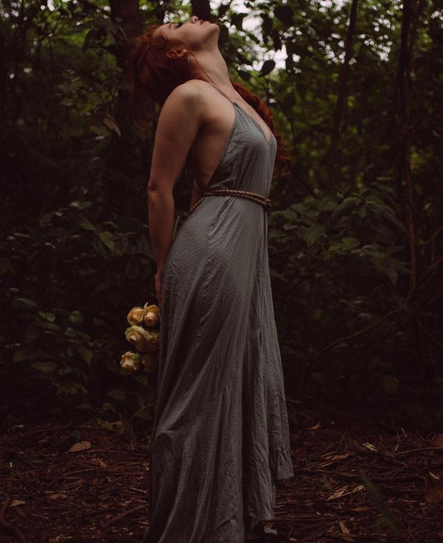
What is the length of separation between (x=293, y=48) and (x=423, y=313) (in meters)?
1.92

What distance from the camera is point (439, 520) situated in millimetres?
2502

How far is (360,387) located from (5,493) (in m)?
2.54

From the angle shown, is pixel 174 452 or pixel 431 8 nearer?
pixel 174 452

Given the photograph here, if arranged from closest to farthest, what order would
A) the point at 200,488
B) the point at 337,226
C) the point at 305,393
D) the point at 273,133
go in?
1. the point at 200,488
2. the point at 273,133
3. the point at 337,226
4. the point at 305,393

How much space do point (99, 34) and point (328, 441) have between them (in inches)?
113

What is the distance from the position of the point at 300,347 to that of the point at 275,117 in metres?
2.69

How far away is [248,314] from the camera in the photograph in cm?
219

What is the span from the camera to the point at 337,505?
9.03 feet

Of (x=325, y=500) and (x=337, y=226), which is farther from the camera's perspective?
(x=337, y=226)

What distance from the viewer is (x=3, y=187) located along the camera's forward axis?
5250 millimetres

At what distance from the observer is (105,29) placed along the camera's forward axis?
3705 mm

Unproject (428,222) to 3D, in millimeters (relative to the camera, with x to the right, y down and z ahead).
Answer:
(1678, -398, 4996)

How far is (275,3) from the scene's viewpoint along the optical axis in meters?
3.83

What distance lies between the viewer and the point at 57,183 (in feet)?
18.7

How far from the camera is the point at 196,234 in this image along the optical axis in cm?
210

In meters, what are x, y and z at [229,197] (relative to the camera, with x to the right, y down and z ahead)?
(0.03, -0.26, 2.14)

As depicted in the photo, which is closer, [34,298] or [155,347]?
[155,347]

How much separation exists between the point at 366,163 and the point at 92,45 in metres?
2.97

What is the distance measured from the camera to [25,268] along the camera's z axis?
4.47 meters

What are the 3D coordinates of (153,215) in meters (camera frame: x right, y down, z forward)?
(-0.24, -0.19, 2.15)

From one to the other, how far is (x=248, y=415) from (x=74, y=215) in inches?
82.7

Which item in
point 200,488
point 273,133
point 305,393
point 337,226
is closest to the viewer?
point 200,488
